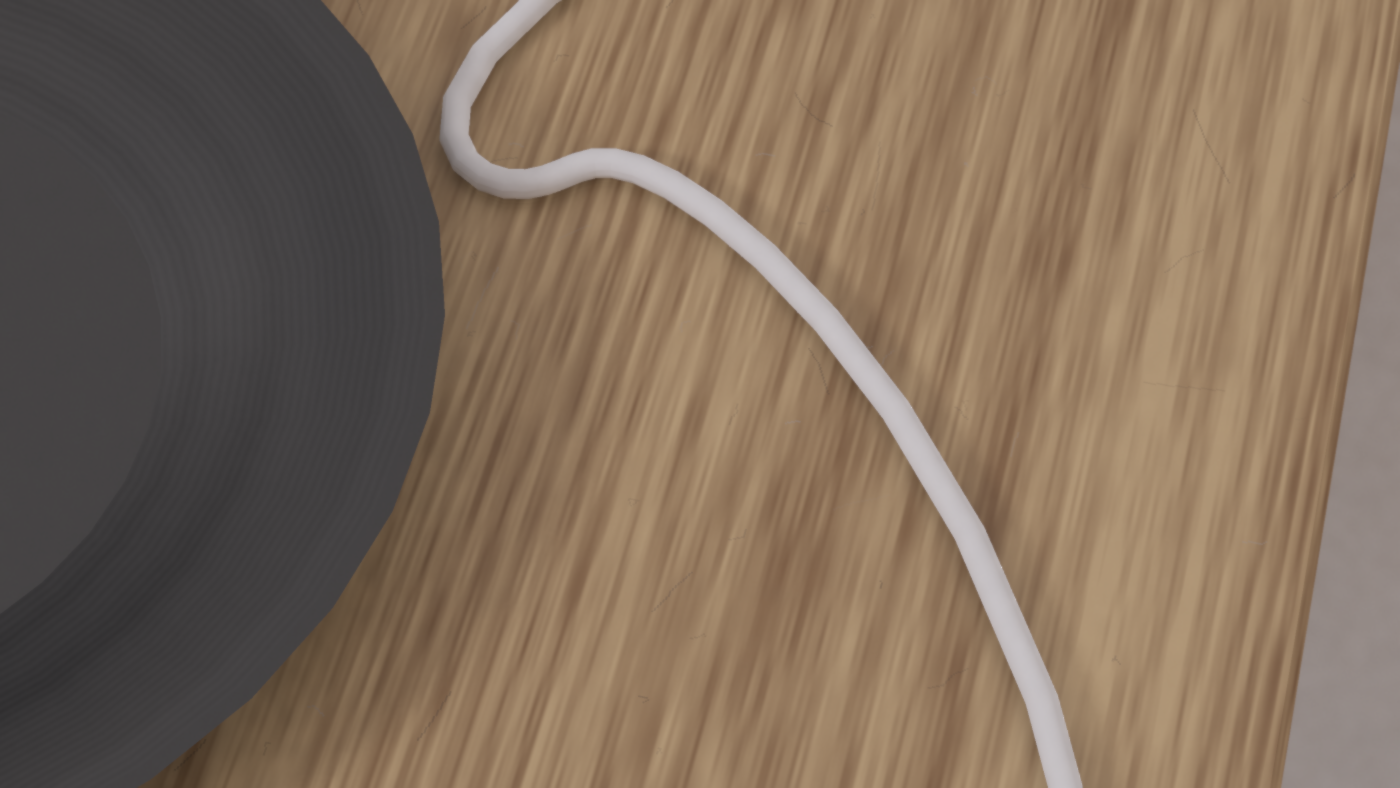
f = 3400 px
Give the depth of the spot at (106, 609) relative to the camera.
~59.2 cm.
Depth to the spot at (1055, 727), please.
~58.5 cm.
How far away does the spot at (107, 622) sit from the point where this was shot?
~59.0 cm.
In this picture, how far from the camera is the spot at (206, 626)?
~58.2 cm.
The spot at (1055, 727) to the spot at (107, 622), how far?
~16.5 cm.
